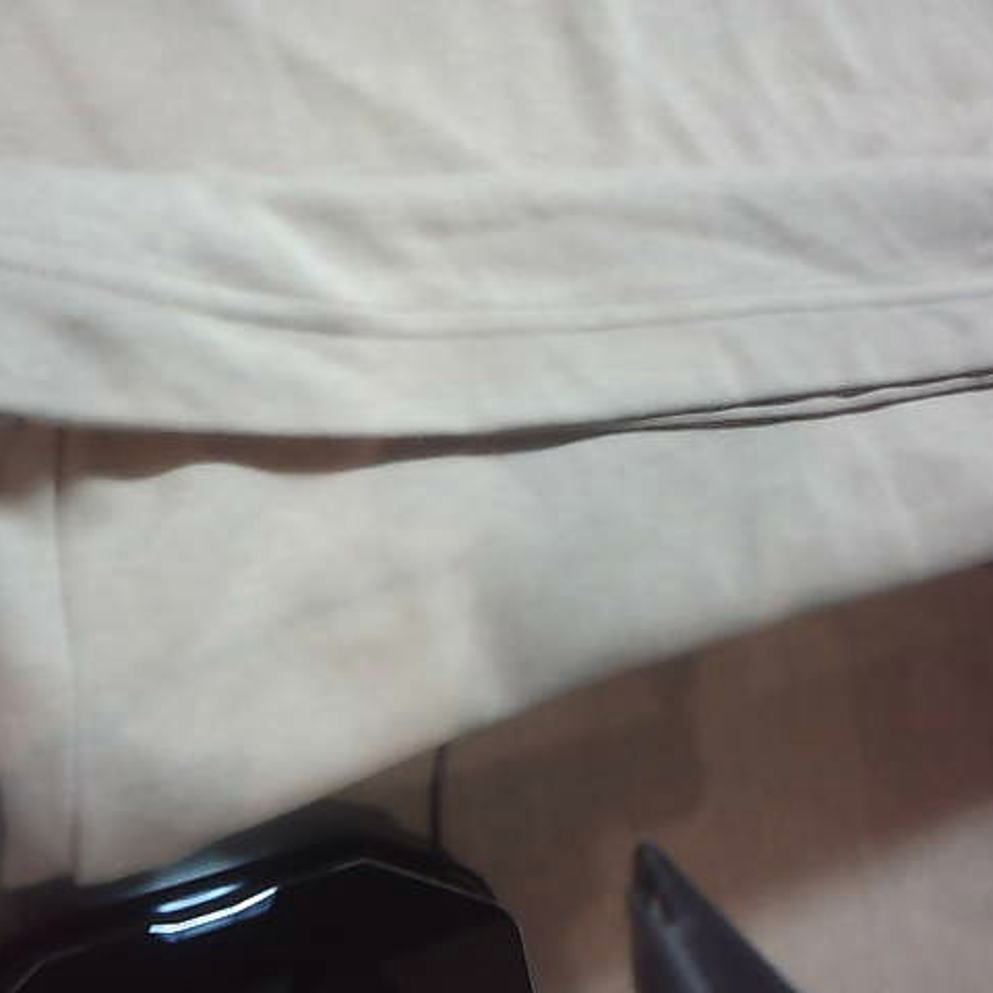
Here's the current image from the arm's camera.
I need to move sideways to line up with the cloth @ <398, 367>, and the move is 1.2 centimetres to the right.
From the viewpoint of this photo, the cloth @ <398, 367> is 17.9 centimetres away.
To aim directly at the cloth @ <398, 367>, the end effector must shift, in its own camera frame, up.
